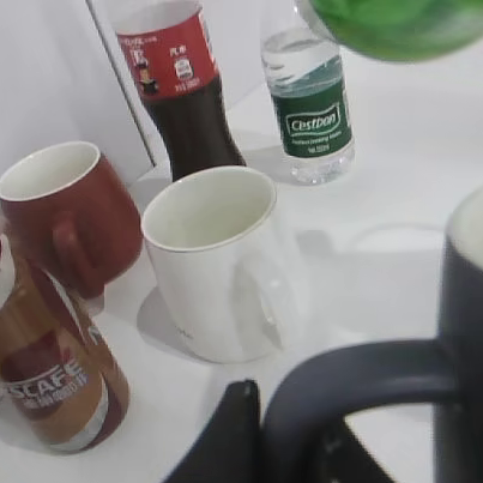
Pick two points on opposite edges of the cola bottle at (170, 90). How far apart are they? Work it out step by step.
Real size: about 5.7 cm
Endpoints: (142, 99), (219, 77)
Size in pixels = sqrt((219 - 142)^2 + (99 - 77)^2) = 80 px
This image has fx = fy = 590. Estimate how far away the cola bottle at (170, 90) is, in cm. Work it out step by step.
Distance = focal length * real size / size in pixels = 590 * 5.7 / 80 = 42.0 cm
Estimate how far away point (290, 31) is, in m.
0.432
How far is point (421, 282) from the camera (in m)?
0.373
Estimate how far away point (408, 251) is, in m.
0.398
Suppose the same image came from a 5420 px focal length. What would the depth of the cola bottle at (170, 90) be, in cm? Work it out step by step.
Distance = focal length * real size / size in pixels = 5420 * 5.7 / 80 = 386.2 cm
